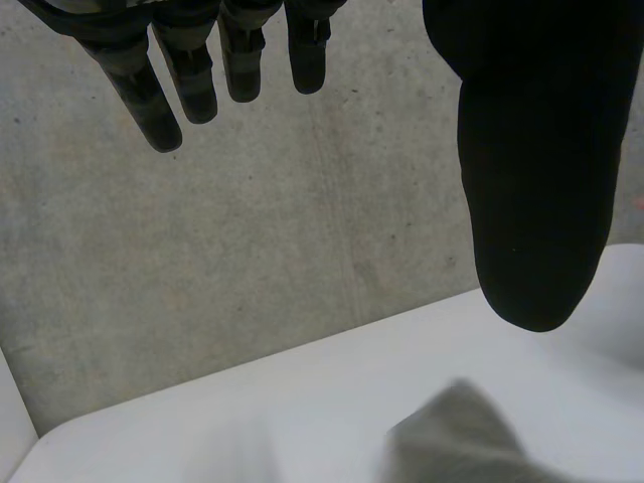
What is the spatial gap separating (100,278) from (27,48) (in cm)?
34.7

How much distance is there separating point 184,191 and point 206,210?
46 millimetres

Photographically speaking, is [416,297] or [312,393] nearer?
[312,393]

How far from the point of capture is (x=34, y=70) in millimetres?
564

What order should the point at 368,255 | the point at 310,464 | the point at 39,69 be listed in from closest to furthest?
the point at 310,464
the point at 39,69
the point at 368,255

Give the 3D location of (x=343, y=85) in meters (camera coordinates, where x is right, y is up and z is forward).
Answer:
(0.036, 0.279, 0.687)

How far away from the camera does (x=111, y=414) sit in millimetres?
636

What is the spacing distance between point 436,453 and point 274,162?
1.610 feet

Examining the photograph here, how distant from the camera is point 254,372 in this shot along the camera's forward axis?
0.671 m

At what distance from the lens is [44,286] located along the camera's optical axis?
0.612m

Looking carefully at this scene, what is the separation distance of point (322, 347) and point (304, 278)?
12.9cm

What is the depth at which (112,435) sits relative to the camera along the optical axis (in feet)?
1.898

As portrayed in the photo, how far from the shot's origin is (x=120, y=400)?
0.666m

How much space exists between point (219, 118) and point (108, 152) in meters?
0.179

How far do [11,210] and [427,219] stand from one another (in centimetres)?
69.4

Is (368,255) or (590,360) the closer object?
(590,360)

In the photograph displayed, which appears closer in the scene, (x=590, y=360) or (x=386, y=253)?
(x=590, y=360)

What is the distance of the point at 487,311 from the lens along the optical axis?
702 millimetres

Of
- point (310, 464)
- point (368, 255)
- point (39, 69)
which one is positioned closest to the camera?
point (310, 464)

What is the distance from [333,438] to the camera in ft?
1.542

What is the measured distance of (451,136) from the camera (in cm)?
75.9

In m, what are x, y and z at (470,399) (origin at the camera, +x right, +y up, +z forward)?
(0.181, -0.190, 0.482)

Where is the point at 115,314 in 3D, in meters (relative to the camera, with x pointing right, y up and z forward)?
(-0.342, -0.115, 0.646)
